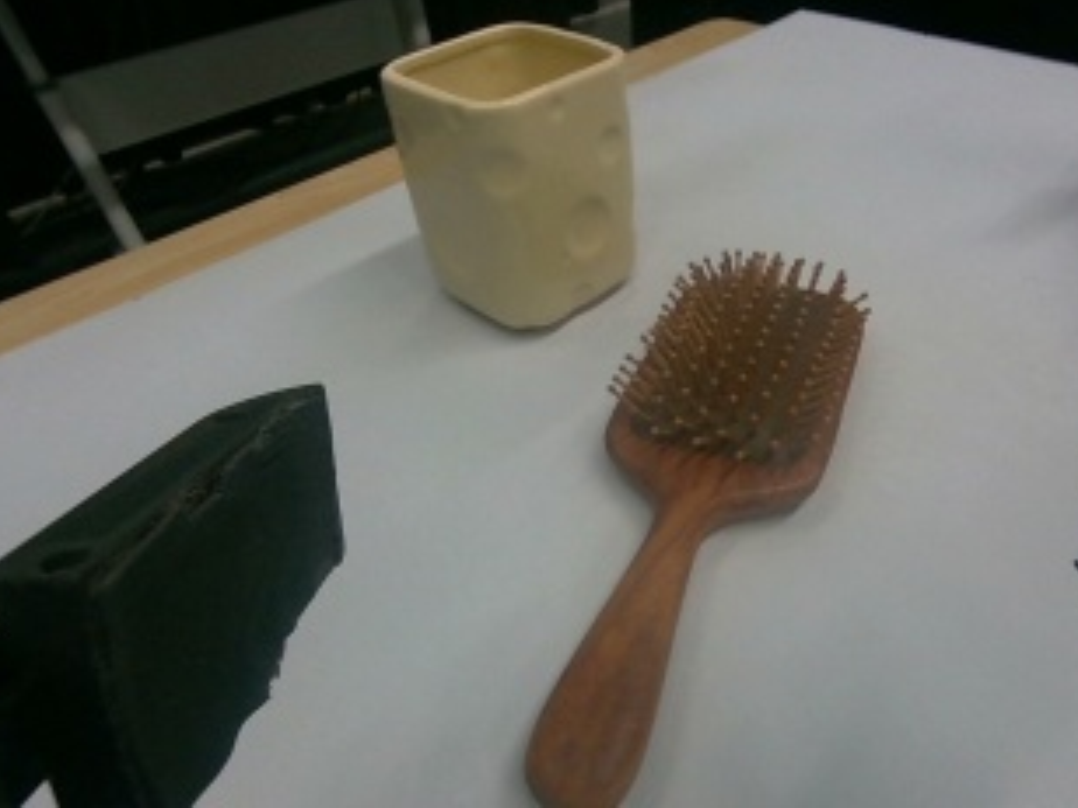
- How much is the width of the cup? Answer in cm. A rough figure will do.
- Approx. 10 cm.
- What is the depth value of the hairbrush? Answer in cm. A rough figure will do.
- Approx. 27 cm.
